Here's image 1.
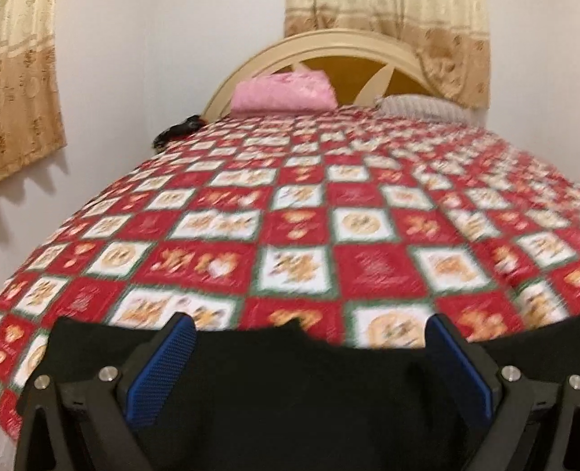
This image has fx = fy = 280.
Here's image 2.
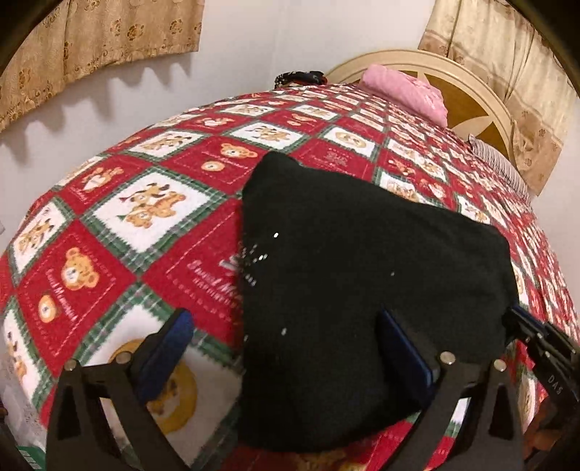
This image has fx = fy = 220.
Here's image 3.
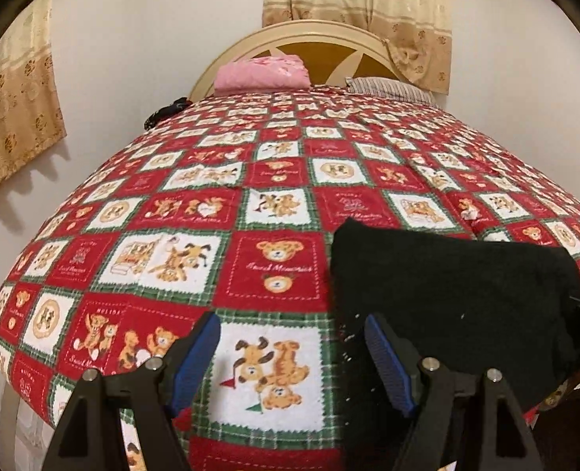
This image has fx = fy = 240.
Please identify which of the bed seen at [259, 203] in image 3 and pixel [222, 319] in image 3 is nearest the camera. pixel [222, 319] in image 3
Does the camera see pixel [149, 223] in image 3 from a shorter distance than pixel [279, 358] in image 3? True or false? false
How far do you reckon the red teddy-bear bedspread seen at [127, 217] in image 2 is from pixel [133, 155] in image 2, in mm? 114 millimetres
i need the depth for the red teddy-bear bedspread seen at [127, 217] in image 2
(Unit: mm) 138 millimetres
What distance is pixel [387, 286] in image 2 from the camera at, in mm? 114 millimetres
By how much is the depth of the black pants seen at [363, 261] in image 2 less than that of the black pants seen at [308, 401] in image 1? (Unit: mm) 47 millimetres
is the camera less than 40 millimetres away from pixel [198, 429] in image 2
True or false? false
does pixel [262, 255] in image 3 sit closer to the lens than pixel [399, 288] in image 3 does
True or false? false
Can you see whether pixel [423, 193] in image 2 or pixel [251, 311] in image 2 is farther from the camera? pixel [423, 193] in image 2
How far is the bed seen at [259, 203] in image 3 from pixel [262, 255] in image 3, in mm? 91 millimetres
